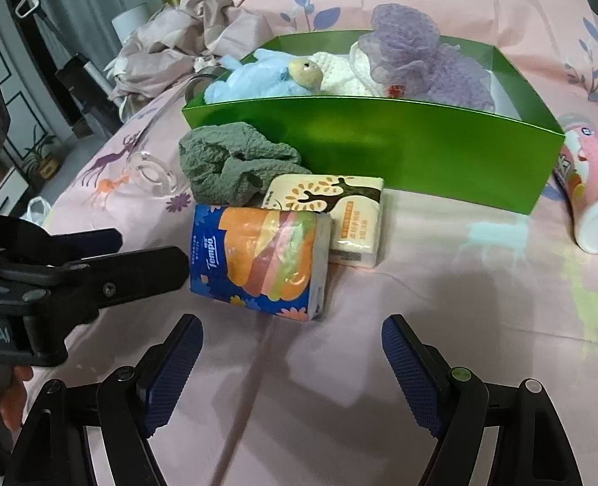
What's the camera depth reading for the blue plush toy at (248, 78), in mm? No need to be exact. 175
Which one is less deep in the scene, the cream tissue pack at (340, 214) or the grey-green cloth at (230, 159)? cream tissue pack
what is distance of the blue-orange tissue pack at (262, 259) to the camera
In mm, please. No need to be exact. 128
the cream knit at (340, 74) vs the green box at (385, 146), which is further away cream knit
